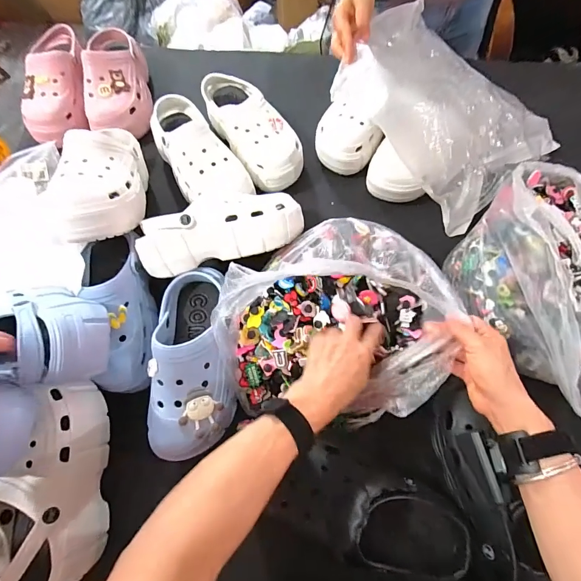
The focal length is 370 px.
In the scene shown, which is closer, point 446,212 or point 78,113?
point 446,212

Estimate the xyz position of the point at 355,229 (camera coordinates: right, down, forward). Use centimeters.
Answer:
(9.3, -8.7, 52.3)

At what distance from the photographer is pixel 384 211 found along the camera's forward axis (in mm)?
693

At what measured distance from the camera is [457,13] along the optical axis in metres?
0.767

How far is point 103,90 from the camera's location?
0.676 meters

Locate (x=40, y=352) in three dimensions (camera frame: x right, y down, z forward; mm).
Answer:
(-270, 67, 395)

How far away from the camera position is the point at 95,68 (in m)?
0.672

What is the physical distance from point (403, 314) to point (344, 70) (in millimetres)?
384

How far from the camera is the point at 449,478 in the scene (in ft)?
1.453

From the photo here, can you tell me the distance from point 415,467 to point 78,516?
40.6 cm

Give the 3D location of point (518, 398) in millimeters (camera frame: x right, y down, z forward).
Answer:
(216, 103, 348)

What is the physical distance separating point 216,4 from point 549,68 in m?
0.896

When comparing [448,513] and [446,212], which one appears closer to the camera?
[448,513]

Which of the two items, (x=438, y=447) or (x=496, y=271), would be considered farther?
(x=496, y=271)

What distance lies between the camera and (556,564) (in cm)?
29.4

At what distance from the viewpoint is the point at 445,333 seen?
1.390 feet

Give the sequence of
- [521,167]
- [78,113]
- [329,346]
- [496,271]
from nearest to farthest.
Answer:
[329,346]
[496,271]
[521,167]
[78,113]

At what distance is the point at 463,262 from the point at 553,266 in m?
0.115

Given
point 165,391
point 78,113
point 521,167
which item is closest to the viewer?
point 165,391

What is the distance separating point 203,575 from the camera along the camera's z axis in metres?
0.249

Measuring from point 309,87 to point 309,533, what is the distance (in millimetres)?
792

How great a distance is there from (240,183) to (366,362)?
0.356m

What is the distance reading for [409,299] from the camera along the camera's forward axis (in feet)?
1.605
